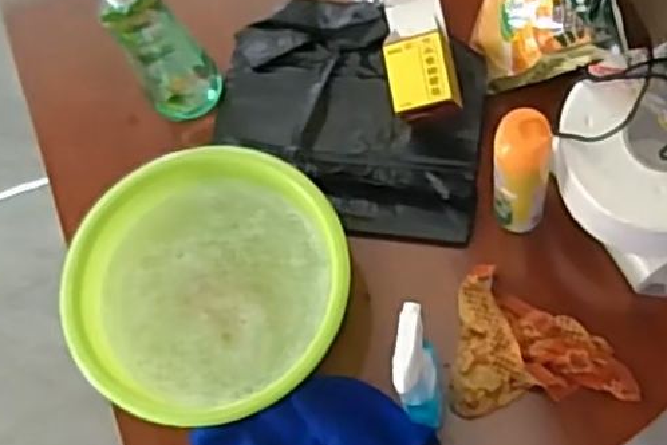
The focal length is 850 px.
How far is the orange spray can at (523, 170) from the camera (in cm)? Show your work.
Opposite edges: (526, 107), (517, 234)
Physical size ≈ 15.2 cm
Apparent size = √((526 - 517)² + (234 - 107)²) = 127 px
Distance = focal length × physical size / apparent size = 850 × 15.2 / 127 = 101.7 cm
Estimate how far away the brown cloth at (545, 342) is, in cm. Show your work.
Opposite edges: (449, 391), (640, 391)
Physical size ≈ 23.8 cm
Apparent size = 640 - 449 = 191 px
Distance = focal length × physical size / apparent size = 850 × 23.8 / 191 = 105.9 cm
